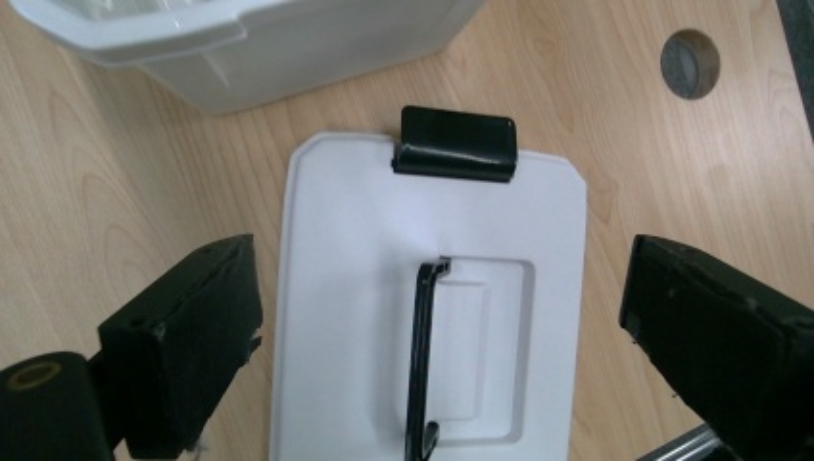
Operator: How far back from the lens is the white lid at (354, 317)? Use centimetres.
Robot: About 22.6 centimetres
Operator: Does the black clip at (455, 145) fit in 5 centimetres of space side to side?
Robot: Yes
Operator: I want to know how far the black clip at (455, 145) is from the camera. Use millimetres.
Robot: About 223 millimetres
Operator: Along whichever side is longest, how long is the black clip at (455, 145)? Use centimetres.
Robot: About 6.3 centimetres
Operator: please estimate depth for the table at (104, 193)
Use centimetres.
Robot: About 22.6 centimetres
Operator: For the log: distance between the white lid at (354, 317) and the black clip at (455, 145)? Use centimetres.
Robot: About 10.8 centimetres
